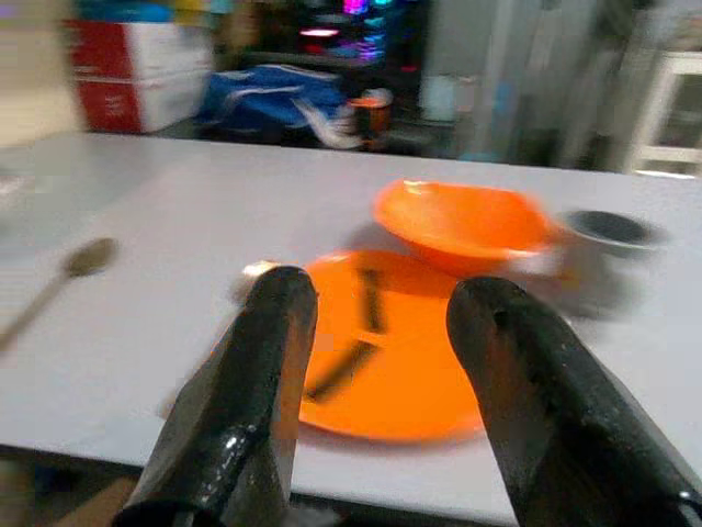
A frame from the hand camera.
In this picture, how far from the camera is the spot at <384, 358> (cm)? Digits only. 32.9
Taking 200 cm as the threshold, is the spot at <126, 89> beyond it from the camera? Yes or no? No.
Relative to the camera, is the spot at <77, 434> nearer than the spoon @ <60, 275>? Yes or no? Yes.
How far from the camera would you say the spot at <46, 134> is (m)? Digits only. 0.865
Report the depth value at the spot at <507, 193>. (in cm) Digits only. 49.3
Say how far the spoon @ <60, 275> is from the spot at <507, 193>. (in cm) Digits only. 46.8
